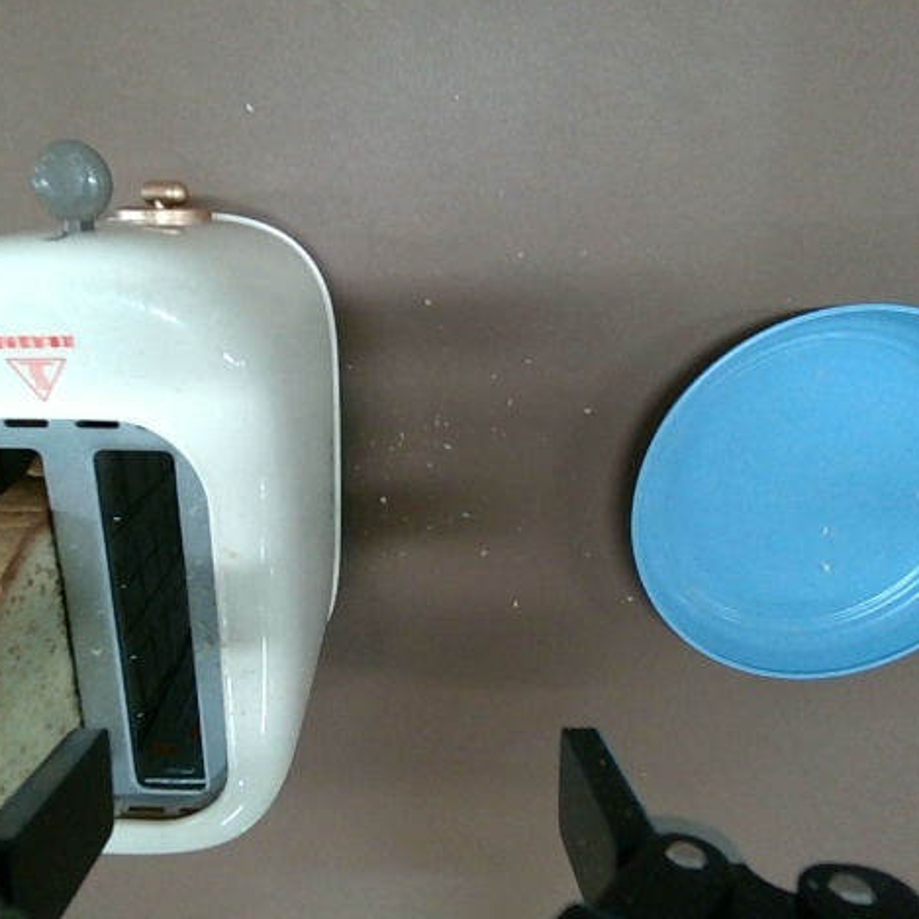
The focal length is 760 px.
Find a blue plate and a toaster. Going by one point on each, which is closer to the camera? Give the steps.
Blue plate: at (822, 496), depth ≈ 39.0 cm
Toaster: at (142, 349), depth ≈ 21.6 cm
Depths: 21.6 < 39.0
Answer: toaster
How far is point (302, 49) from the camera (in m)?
0.33
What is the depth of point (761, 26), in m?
0.33
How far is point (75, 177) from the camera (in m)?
0.23
